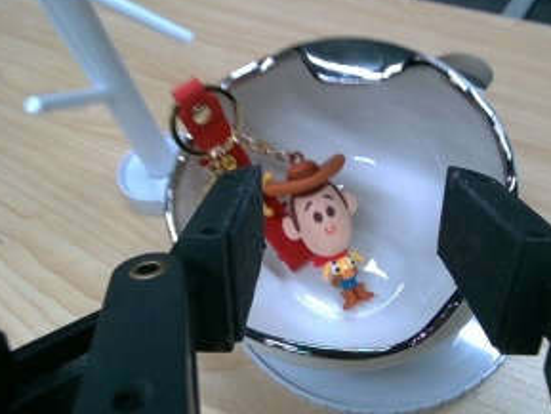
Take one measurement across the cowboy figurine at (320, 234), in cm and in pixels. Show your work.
Physical span ~ 5.8 cm
Opposite edges: (301, 163), (334, 285)
Span in pixels = sqrt((334 - 301)**2 + (285 - 163)**2) = 126 px
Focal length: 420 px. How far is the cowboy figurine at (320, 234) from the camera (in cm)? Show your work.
Distance from the camera = focal length * physical span / span in pixels = 420 * 5.8 / 126 = 19.3 cm
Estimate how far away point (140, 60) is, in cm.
36.5
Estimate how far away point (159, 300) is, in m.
0.061
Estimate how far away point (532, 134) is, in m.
0.273
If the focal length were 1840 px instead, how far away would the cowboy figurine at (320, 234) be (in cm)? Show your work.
Distance from the camera = focal length * physical span / span in pixels = 1840 * 5.8 / 126 = 84.7 cm
